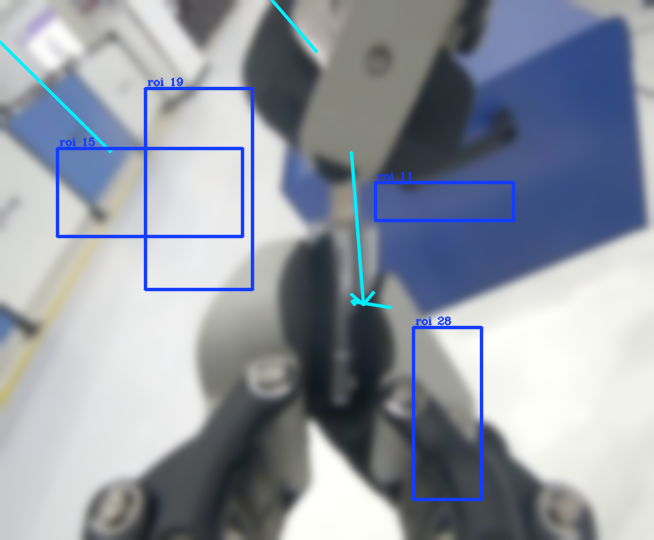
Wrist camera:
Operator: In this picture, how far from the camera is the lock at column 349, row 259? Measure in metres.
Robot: 0.1
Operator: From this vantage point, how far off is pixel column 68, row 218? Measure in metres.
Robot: 3.9
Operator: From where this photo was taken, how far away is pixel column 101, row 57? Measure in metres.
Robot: 5.2
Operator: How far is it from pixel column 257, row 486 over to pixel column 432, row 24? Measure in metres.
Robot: 0.1
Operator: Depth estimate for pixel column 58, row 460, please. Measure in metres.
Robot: 1.9
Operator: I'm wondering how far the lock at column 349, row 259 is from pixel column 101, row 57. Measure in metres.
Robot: 6.2
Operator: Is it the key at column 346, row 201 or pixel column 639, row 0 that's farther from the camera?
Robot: pixel column 639, row 0
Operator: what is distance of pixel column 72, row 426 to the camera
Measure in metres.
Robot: 2.0
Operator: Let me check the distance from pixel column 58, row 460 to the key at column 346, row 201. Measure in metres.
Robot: 2.3
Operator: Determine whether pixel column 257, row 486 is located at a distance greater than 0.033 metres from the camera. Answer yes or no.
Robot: Yes
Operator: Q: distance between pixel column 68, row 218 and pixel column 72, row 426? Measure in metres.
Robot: 2.4
